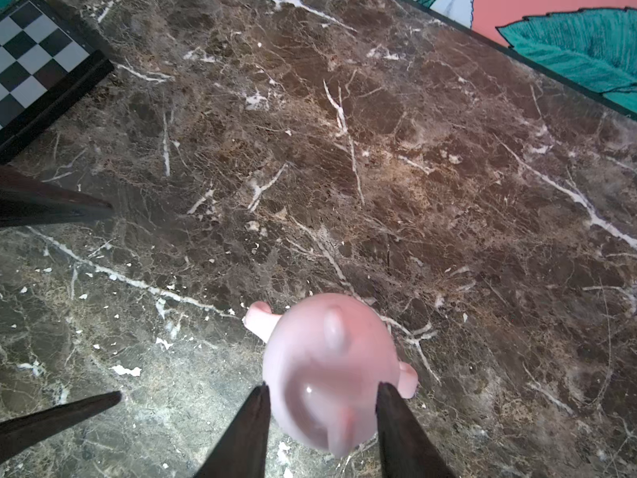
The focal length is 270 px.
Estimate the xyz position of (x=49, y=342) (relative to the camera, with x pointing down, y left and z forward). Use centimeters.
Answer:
(10.3, 28.8, 28.4)

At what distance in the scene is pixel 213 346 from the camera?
28.2 centimetres

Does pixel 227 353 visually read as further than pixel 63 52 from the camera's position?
No

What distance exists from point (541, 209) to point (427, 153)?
0.475 feet

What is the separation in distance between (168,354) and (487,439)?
33.4 cm

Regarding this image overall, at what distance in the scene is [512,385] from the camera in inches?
10.63

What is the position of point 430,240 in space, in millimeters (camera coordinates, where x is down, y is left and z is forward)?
(2, -128, 307)

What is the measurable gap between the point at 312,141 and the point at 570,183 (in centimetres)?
31.5

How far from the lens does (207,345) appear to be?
0.927 feet

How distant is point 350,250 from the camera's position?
305mm

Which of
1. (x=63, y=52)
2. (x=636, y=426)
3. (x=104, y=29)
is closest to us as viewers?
(x=636, y=426)

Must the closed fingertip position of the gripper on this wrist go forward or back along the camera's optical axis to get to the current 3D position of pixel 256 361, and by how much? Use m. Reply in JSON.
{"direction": "forward", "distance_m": 0.184}

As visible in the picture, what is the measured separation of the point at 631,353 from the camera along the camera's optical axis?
276 mm

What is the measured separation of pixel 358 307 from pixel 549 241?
0.31 m

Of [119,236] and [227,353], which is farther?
[119,236]

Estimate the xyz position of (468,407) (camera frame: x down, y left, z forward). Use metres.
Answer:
(0.159, -0.152, 0.266)

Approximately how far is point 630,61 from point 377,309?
43.2cm

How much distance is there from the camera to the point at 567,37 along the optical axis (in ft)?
1.16

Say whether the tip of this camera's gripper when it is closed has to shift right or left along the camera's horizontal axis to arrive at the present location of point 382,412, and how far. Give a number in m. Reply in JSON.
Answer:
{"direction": "right", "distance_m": 0.019}

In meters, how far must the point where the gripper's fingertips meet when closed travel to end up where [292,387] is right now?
0.01

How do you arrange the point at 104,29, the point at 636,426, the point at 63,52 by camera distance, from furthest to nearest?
the point at 104,29 > the point at 63,52 > the point at 636,426

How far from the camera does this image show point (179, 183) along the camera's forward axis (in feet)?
1.07

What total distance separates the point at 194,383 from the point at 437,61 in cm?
47.3

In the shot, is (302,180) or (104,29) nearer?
(302,180)

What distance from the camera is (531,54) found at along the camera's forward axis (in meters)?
0.39

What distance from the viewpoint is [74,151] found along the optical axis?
339mm

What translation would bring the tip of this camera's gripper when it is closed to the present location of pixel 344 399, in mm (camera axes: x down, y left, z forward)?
(3, -9, 6)
